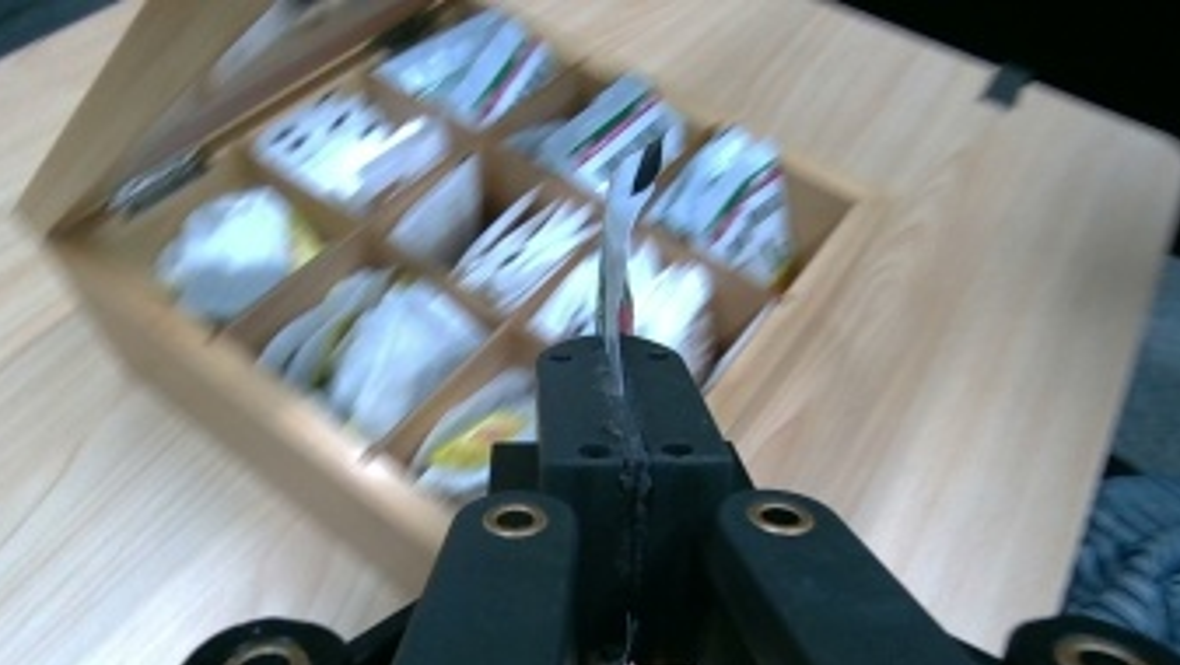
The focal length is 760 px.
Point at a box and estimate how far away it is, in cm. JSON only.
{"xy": [176, 61], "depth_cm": 20.1}
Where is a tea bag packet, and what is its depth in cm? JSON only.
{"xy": [723, 204], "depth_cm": 29.8}
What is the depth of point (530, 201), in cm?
31.1
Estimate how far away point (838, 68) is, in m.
0.487
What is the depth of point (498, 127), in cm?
31.4
